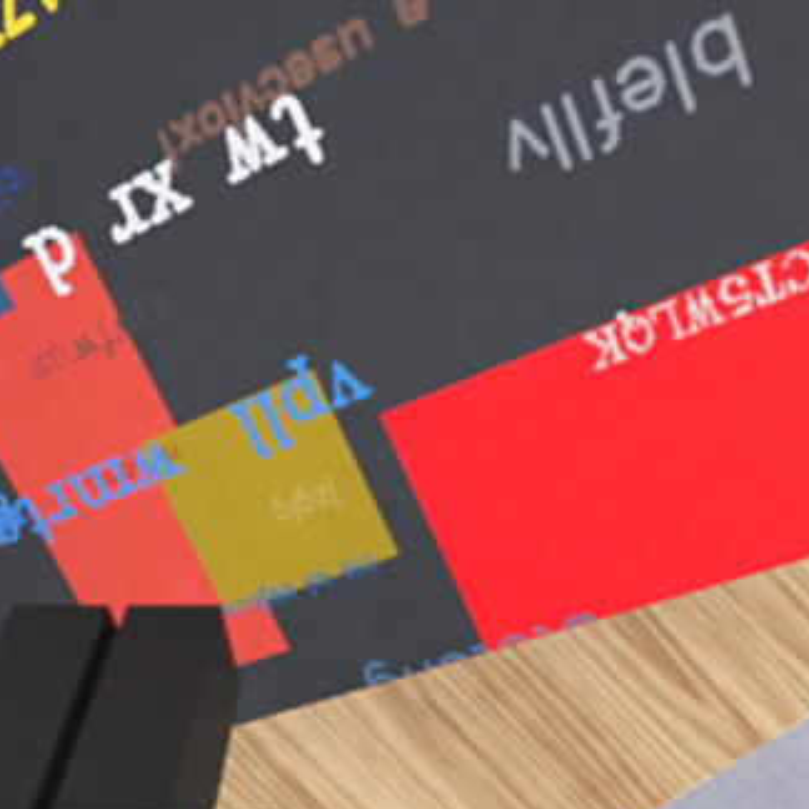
- Where's the box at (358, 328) relative to the claw, left or right?
- right
- Where's the surface at (378, 31) relative to the claw, left or right?
- right
- Where's the surface at (650, 295) relative to the claw, left or right?
- right
- Is the box beyond where the jaws end up after a 110 millimetres advance along their pointing direction? True or false?
- false
- Compute the distance along the gripper's forward axis from the finger tips to the surface at (378, 31).
- 61 millimetres
- Moving forward 16 millimetres along where it's aimed, does the hand stay short of the surface at (650, 295)? True or false?
- true
